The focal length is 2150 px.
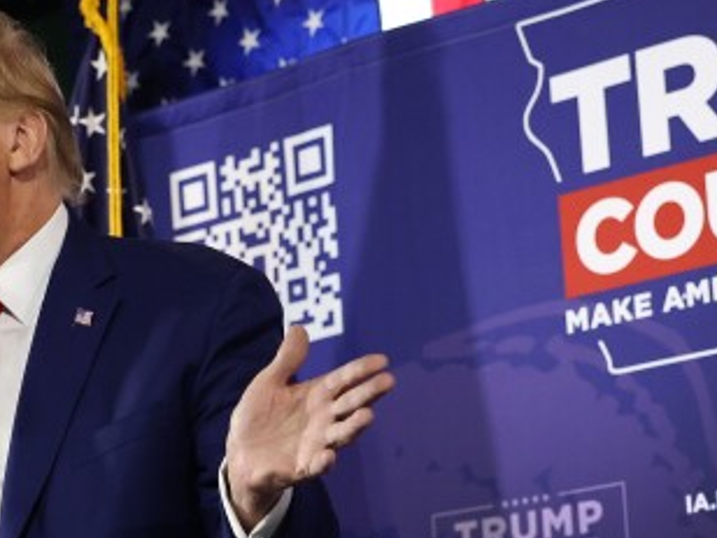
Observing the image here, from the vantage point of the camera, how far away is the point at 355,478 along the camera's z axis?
406 centimetres

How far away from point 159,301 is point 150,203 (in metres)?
2.20

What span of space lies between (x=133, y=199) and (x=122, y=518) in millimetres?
2374

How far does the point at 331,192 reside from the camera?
13.9ft

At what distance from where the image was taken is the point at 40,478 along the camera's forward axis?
7.17 ft

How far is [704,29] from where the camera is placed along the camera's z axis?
3788mm

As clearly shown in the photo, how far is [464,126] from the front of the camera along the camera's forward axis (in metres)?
4.07

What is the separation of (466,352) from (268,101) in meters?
0.75

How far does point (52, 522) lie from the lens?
2.18 m

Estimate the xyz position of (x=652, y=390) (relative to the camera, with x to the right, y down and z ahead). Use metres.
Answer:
(0.50, 0.21, 3.71)

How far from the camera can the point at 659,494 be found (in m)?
3.67

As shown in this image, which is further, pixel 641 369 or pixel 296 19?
pixel 296 19

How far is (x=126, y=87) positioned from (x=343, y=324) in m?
1.07

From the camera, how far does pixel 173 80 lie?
494 cm

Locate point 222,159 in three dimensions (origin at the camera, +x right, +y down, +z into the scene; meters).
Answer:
(-0.28, -0.23, 4.45)

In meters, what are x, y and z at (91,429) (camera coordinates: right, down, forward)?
(-0.28, 0.17, 2.24)

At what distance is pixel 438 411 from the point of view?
3.99m

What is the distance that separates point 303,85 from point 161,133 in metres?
0.39

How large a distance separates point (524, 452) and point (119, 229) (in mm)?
1081
